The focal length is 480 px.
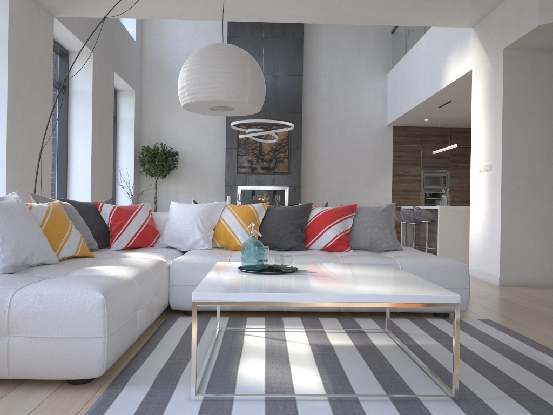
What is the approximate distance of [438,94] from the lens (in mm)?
7107

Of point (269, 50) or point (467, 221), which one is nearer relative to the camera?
point (467, 221)

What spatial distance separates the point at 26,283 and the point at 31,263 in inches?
19.8

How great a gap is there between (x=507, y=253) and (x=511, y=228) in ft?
0.85

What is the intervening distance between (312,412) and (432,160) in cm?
878

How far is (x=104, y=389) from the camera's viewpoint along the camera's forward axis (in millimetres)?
2052

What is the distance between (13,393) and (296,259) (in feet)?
6.46

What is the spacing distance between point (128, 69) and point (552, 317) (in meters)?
7.83

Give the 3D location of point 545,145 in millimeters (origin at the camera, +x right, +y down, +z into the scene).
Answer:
(2844, -653, 5059)

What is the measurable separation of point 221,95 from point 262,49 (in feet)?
22.5

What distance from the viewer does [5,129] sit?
4.64 meters

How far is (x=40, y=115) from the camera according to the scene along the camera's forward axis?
17.6ft

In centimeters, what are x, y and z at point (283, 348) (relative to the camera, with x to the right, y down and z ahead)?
(4, 78, 265)

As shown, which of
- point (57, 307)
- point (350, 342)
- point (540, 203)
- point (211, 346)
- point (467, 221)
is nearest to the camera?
point (57, 307)

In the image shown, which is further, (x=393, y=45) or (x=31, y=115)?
(x=393, y=45)

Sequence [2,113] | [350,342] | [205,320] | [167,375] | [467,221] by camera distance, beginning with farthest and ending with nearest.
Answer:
[467,221], [2,113], [205,320], [350,342], [167,375]

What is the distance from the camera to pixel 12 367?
2.02 meters

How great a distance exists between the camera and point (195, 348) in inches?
75.7

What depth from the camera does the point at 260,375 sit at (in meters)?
2.22

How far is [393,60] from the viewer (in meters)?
9.68

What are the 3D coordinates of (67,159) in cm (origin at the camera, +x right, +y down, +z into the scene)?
(-302, -70, 694)

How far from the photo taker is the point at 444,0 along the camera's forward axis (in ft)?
16.5

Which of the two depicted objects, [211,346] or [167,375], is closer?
[167,375]
